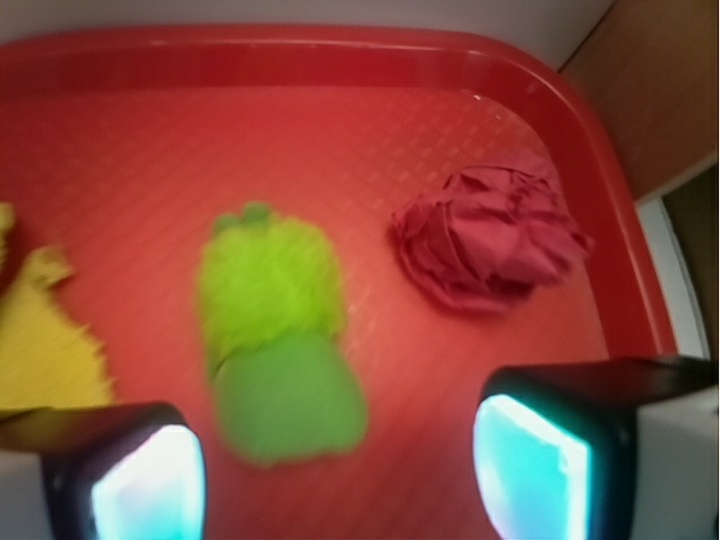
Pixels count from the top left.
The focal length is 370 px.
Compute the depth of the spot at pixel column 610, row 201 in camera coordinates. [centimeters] 13.3 centimeters.
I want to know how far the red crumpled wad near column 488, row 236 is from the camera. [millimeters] 101 millimeters.
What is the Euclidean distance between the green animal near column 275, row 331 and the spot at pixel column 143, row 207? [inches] 2.9 inches.
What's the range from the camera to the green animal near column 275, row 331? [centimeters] 8.9 centimeters.
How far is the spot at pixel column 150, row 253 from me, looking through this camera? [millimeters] 120 millimeters.
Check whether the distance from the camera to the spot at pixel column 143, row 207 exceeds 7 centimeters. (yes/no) Yes.
